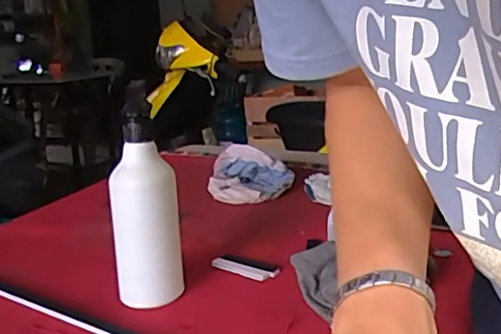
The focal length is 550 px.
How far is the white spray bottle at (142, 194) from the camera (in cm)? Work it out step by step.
Endpoints: (133, 80), (153, 308)
Actual size ≈ 24.2 cm
Size in pixels = √((153 − 133)² + (308 − 80)²) = 229 px
Distance = focal length × actual size / size in pixels = 550 × 24.2 / 229 = 58.1 cm
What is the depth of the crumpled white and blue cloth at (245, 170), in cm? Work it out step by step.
Endpoints: (209, 177), (294, 177)
Actual size ≈ 14.6 cm
Size in pixels = 294 − 209 = 85 px
Distance = focal length × actual size / size in pixels = 550 × 14.6 / 85 = 94.5 cm
